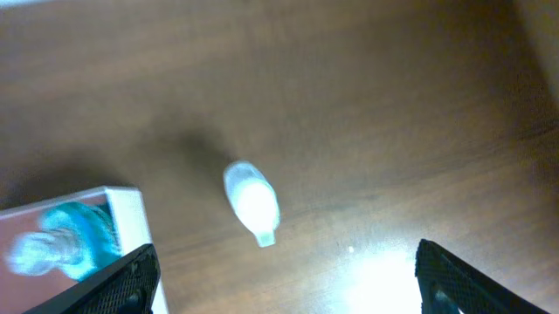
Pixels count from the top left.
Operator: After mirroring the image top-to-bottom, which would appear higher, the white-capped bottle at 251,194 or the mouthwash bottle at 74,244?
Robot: the mouthwash bottle
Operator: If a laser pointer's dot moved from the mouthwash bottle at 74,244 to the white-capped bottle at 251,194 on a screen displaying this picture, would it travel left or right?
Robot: right
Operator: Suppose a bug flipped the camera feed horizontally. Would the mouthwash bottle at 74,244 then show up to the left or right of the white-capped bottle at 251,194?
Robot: right
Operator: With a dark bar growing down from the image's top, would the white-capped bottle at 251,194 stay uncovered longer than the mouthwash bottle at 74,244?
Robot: no
